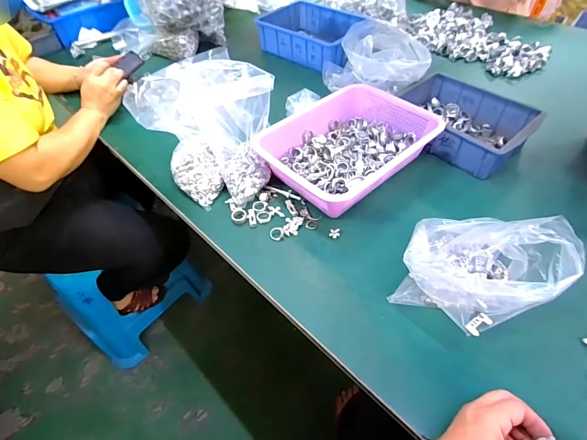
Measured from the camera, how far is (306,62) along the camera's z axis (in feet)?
2.948

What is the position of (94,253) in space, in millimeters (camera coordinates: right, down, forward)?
(-458, 78, 769)

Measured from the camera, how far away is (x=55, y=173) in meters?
0.656

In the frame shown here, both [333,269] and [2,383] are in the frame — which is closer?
[333,269]

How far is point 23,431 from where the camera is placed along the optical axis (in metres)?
1.025

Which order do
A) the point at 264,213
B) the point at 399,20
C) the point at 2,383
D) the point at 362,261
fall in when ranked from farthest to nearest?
the point at 2,383 > the point at 399,20 > the point at 264,213 > the point at 362,261

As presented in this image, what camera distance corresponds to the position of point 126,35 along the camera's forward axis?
100.0cm

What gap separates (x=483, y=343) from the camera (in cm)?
42.1

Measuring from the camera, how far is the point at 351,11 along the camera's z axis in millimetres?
976

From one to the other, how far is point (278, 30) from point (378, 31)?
0.897ft

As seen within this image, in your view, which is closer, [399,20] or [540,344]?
[540,344]

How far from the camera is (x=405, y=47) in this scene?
2.567 ft

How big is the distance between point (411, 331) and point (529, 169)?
41.3 cm

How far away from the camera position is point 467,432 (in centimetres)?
31.2

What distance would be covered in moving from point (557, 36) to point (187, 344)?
63.99 inches

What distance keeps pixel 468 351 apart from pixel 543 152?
0.474 m

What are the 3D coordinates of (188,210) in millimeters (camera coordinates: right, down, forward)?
(-187, -17, 590)

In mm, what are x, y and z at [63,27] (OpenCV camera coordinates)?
(-709, -593, 1028)

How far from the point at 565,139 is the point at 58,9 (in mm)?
1416

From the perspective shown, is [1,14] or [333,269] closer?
[333,269]

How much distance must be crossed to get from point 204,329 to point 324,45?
3.387 feet

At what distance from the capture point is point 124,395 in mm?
1084

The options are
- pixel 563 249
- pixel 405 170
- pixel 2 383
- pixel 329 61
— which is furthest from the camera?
pixel 2 383
